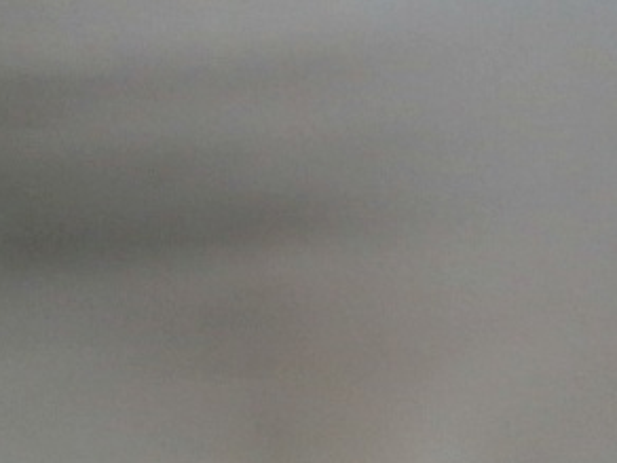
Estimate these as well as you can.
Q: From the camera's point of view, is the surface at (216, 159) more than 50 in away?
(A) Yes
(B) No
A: B
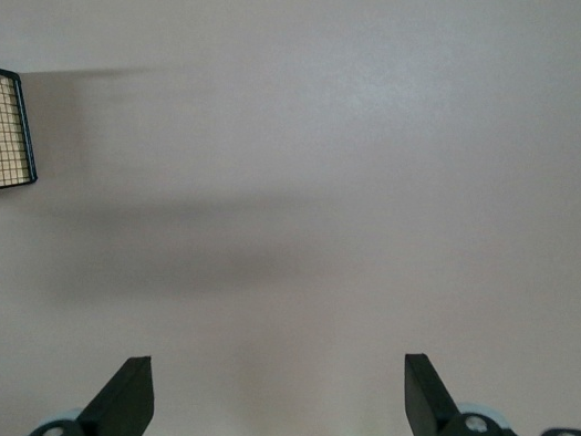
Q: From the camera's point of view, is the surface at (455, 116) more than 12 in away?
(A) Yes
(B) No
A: A
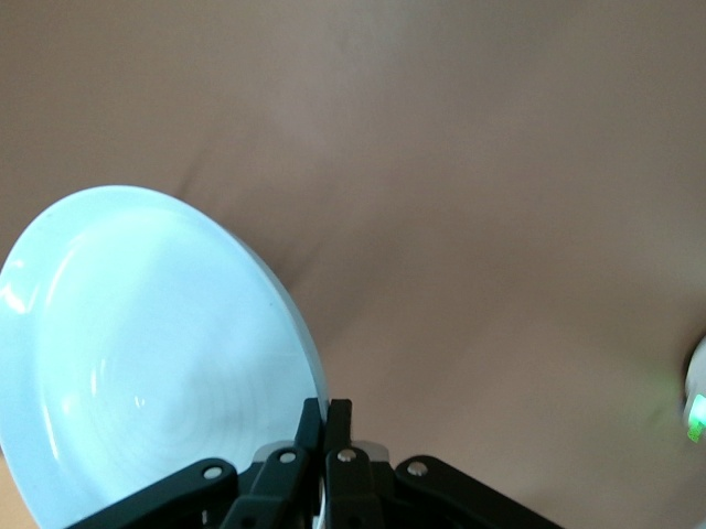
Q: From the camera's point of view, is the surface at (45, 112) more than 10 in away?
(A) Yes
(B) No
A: A
